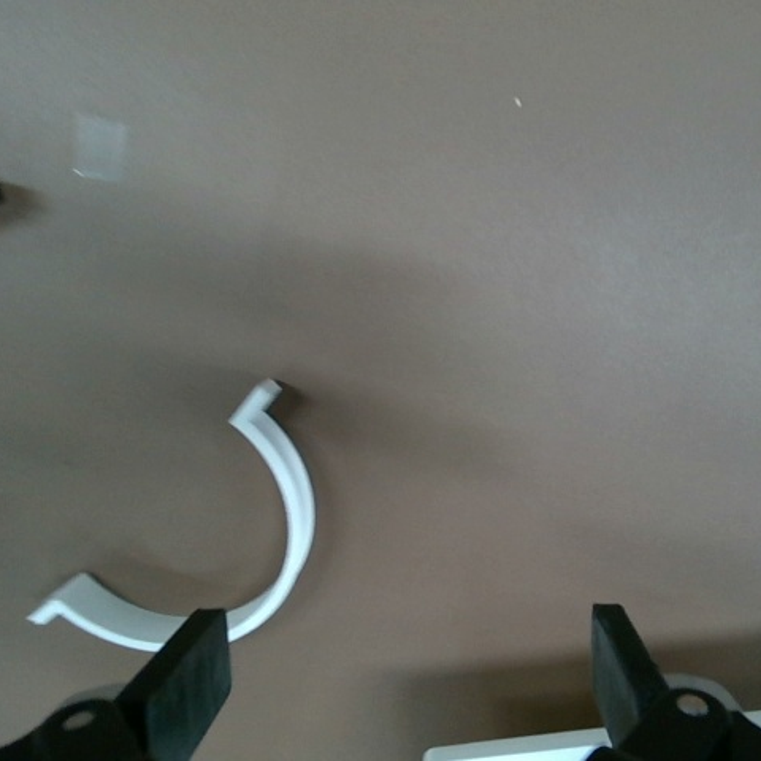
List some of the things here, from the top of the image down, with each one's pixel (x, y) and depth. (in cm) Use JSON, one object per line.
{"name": "clear tape piece", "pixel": [100, 145], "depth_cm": 31.6}
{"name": "white curved plastic part", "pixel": [83, 601], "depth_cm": 35.3}

